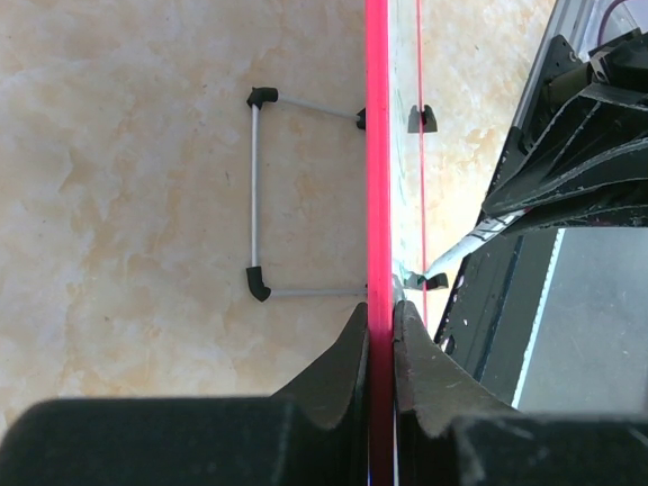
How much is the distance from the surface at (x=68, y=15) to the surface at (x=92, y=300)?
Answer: 17.4 cm.
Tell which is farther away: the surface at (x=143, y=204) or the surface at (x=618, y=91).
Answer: The surface at (x=143, y=204).
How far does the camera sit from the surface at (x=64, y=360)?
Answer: 29.0 cm.
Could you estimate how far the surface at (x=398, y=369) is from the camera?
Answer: 10.1 cm.
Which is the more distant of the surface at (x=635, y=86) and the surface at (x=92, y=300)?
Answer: The surface at (x=92, y=300).
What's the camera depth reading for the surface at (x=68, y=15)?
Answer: 31.6 cm.
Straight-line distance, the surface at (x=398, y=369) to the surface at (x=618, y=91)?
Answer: 19.9 cm.
